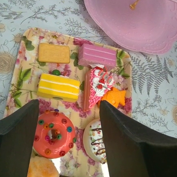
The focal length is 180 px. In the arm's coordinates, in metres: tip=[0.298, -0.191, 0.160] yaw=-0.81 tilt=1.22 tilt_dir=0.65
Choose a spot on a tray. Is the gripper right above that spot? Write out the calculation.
Tray: pixel (14, 92)
Going straight down, the gripper lands at: (47, 119)
Gap right in the picture: about -0.051 m
Gap up in the picture: about 0.043 m
Picture right, in the arm's axes = (cos(yaw), sin(yaw)) = (cos(-0.81), sin(-0.81)) = (0.689, -0.724)
Picture up, in the arm's axes = (-sin(yaw), cos(yaw)) = (0.724, 0.689)
Move = gap right * picture right + gap up * picture up = -0.051 * (0.689, -0.724) + 0.043 * (0.724, 0.689) = (-0.004, 0.067) m
New position = tip + move = (0.298, -0.191) + (-0.004, 0.067) = (0.294, -0.124) m
Length of the move = sqrt((-0.004)^2 + 0.067^2) = 0.067 m
Lined up (within 0.02 m)? 0.067 >= 0.02, so no
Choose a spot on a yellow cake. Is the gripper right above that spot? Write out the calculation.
Yellow cake: pixel (58, 87)
Going straight down, the gripper lands at: (47, 119)
Gap right in the picture: about 0.015 m
Gap up in the picture: about 0.049 m
Picture right, in the arm's axes = (cos(yaw), sin(yaw)) = (cos(-0.81), sin(-0.81)) = (0.689, -0.724)
Picture up, in the arm's axes = (-sin(yaw), cos(yaw)) = (0.724, 0.689)
Move = gap right * picture right + gap up * picture up = 0.015 * (0.689, -0.724) + 0.049 * (0.724, 0.689) = (0.046, 0.023) m
New position = tip + move = (0.298, -0.191) + (0.046, 0.023) = (0.344, -0.168) m
Length of the move = sqrt(0.046^2 + 0.023^2) = 0.051 m
Lined up (within 0.02 m)? 0.051 >= 0.02, so no
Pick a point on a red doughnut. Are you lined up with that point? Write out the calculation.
Red doughnut: pixel (53, 134)
Going straight down, the gripper lands at: (47, 119)
Gap right in the picture: about 0.011 m
Gap up in the picture: about -0.020 m
Picture right, in the arm's axes = (cos(yaw), sin(yaw)) = (cos(-0.81), sin(-0.81)) = (0.689, -0.724)
Picture up, in the arm's axes = (-sin(yaw), cos(yaw)) = (0.724, 0.689)
Move = gap right * picture right + gap up * picture up = 0.011 * (0.689, -0.724) + (-0.020) * (0.724, 0.689) = (-0.007, -0.022) m
New position = tip + move = (0.298, -0.191) + (-0.007, -0.022) = (0.291, -0.213) m
Length of the move = sqrt((-0.007)^2 + (-0.022)^2) = 0.023 m
Lined up (within 0.02 m)? 0.023 >= 0.02, so no
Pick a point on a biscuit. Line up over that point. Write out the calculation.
Biscuit: pixel (53, 52)
Going straight down, the gripper lands at: (47, 119)
Gap right in the picture: about 0.009 m
Gap up in the picture: about 0.118 m
Picture right, in the arm's axes = (cos(yaw), sin(yaw)) = (cos(-0.81), sin(-0.81)) = (0.689, -0.724)
Picture up, in the arm's axes = (-sin(yaw), cos(yaw)) = (0.724, 0.689)
Move = gap right * picture right + gap up * picture up = 0.009 * (0.689, -0.724) + 0.118 * (0.724, 0.689) = (0.092, 0.075) m
New position = tip + move = (0.298, -0.191) + (0.092, 0.075) = (0.390, -0.116) m
Length of the move = sqrt(0.092^2 + 0.075^2) = 0.119 m
Lined up before moving (within 0.02 m)? 0.119 >= 0.02, so no
